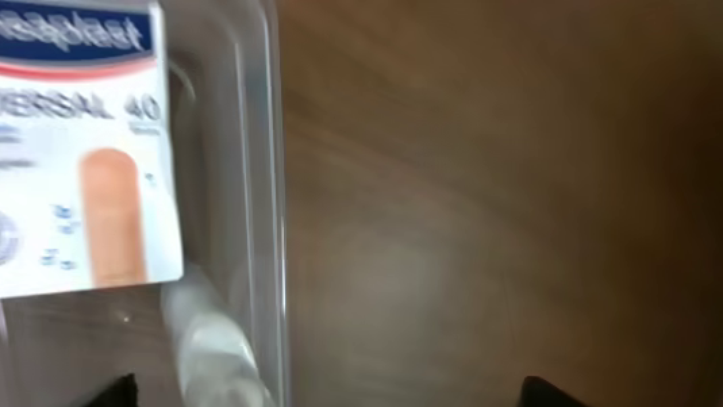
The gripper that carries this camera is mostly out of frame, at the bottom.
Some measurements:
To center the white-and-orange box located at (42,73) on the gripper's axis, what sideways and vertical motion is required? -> left by 99 mm; up by 59 mm
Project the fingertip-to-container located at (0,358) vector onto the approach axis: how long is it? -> 110 mm
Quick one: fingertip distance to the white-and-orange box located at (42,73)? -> 146 mm
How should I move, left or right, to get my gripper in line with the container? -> left
